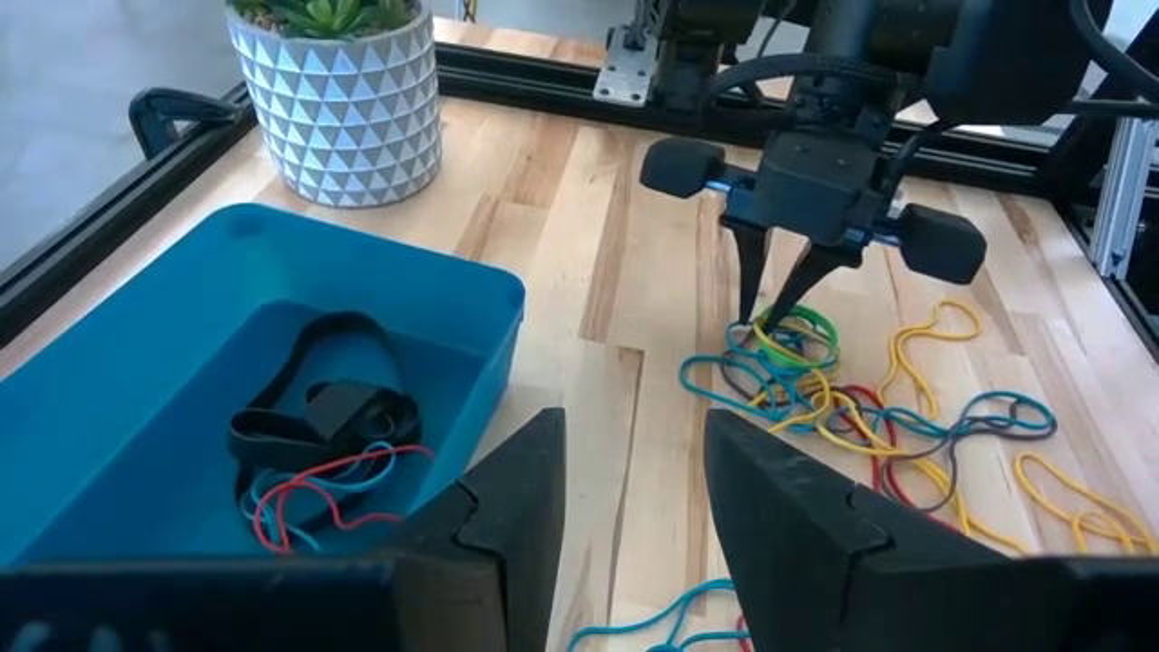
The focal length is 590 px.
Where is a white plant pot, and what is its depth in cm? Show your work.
Position in the image: (344, 93)
Endpoints: (255, 107), (439, 105)
Size in the image = sqrt((439 - 255)**2 + (107 - 105)**2) = 184 px
True size ~ 12.4 cm
Depth = focal length * true size / size in the image = 590 * 12.4 / 184 = 39.8 cm
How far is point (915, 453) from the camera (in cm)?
33.6
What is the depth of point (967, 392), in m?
0.376
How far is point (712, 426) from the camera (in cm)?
10.1
